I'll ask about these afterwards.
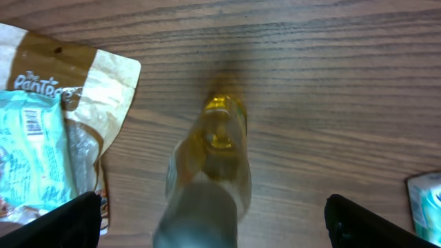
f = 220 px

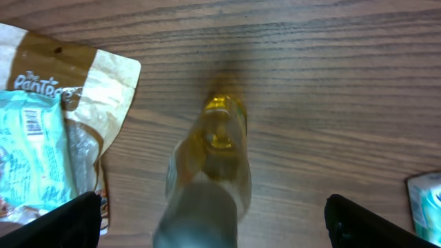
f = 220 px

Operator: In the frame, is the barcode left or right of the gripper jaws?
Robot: Left.
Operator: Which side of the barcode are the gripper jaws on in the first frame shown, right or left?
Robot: Right.
